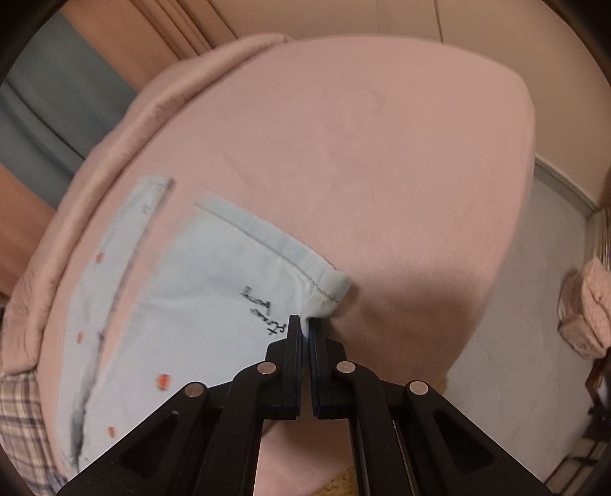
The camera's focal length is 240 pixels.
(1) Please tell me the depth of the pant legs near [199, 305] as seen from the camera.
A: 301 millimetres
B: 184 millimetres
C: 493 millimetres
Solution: B
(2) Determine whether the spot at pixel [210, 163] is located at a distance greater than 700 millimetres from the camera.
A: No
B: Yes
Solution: A
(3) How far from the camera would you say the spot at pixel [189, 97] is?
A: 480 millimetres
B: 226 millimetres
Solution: A
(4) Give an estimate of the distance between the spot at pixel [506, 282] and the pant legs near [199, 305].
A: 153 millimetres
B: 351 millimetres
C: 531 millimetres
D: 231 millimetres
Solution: D
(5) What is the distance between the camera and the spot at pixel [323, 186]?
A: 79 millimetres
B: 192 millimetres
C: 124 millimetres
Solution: B
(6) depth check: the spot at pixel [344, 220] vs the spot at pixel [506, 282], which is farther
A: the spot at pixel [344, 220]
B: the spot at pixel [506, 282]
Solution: A
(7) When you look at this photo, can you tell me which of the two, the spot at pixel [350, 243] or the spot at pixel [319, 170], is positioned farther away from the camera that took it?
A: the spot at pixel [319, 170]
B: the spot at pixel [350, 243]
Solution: A
